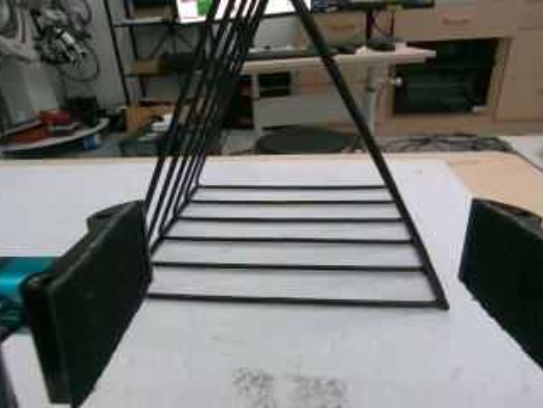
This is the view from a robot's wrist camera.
In the real scene, the surface at 72,162 and the surface at 177,385 are separated by 38.9 centimeters, point to point.
Between the surface at 44,136 and the surface at 72,162, the nearer to the camera turns out to be the surface at 72,162.
The camera's distance to the surface at 538,191 comes out to 36.6 centimeters.
Between the surface at 44,136 and the surface at 442,240, the distance is 286.3 centimeters.
